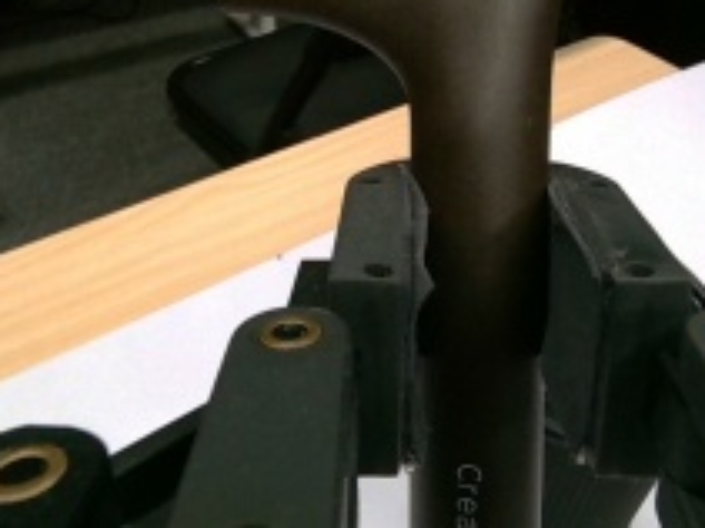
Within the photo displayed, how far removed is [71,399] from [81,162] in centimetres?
126.3

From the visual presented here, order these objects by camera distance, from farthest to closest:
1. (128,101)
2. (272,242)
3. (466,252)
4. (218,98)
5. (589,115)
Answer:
(128,101) > (218,98) > (589,115) > (272,242) > (466,252)

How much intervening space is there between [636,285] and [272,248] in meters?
0.336

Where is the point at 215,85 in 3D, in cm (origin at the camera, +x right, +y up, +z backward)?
(-16.4, 21.8, -89.1)

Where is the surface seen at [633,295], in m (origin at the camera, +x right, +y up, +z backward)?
(0.030, -0.003, -0.074)

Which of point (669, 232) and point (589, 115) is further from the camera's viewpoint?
point (589, 115)

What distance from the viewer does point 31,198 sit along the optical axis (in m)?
1.395

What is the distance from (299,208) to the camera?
427 mm

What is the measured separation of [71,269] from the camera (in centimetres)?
39.0

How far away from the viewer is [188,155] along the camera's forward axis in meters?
1.504

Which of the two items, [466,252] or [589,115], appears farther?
[589,115]

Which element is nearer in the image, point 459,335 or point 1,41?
point 459,335

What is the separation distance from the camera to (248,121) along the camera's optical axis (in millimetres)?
841

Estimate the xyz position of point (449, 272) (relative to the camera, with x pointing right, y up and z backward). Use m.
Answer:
(0.013, -0.001, -0.095)

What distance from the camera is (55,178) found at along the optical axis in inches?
56.62

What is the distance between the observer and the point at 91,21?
6.181 ft

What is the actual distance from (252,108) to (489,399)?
0.800m

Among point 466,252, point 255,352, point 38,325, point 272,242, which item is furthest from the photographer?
point 272,242

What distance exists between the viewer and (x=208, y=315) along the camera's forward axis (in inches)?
13.49

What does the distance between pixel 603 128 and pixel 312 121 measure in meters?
0.378

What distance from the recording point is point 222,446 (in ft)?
0.195

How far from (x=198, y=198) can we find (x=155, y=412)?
16.2 centimetres
